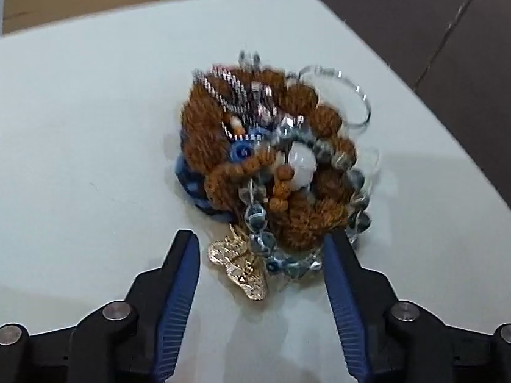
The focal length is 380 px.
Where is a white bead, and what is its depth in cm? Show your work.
Position in the image: (301, 154)
Opposite edges: (302, 143), (302, 188)
Size in pixels = 188 - 143 = 45 px
Actual size ≈ 1.7 cm
Distance = focal length × actual size / size in pixels = 380 × 1.7 / 45 = 14.4 cm
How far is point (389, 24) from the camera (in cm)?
63.7
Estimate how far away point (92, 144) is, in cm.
16.8
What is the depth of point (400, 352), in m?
0.067
